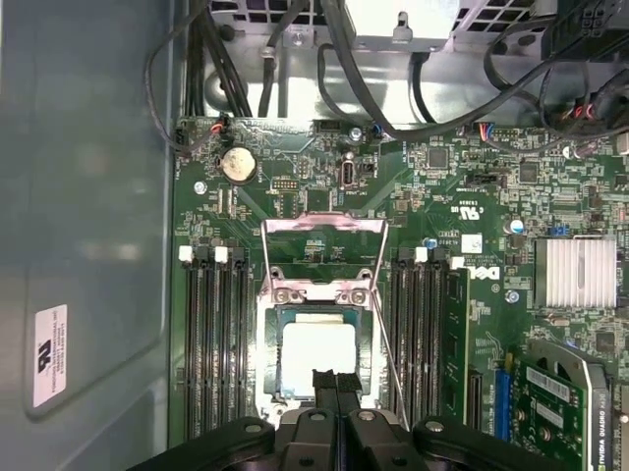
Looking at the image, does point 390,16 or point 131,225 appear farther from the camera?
point 131,225

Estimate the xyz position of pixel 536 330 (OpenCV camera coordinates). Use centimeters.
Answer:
(14.1, 5.7, 24.5)

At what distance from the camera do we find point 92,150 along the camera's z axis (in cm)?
15.3

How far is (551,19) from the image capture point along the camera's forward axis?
0.230m

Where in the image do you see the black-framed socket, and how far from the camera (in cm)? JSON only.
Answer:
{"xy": [267, 366], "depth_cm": 23.9}

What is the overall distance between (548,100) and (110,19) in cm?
26.3

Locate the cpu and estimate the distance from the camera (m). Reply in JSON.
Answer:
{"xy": [316, 356], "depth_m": 0.233}

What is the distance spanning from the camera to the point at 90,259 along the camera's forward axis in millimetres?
153

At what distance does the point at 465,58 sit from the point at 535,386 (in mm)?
209

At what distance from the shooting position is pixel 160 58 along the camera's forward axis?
0.714ft

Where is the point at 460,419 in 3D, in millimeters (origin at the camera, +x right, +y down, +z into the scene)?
(81, 100, 214)

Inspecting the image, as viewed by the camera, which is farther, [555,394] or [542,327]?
[542,327]

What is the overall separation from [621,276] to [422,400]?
0.152m

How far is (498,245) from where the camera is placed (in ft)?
0.804

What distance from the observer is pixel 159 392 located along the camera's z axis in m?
0.234

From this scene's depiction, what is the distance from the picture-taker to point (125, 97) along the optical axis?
0.178m

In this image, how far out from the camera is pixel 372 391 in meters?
0.241

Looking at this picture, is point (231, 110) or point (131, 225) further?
point (231, 110)

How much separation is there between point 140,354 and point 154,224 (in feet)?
0.233
